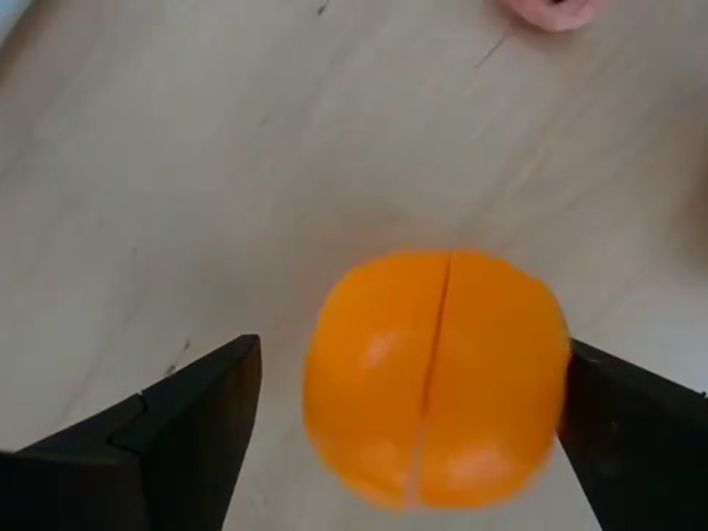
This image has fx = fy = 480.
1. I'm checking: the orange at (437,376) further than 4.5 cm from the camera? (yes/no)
Yes
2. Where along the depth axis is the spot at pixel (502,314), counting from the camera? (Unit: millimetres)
~89 mm
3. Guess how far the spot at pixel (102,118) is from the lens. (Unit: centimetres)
~11.2 cm
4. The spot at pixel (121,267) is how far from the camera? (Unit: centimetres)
~11.6 cm
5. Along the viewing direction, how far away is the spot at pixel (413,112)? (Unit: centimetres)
~11.7 cm
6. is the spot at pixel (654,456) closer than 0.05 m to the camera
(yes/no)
No
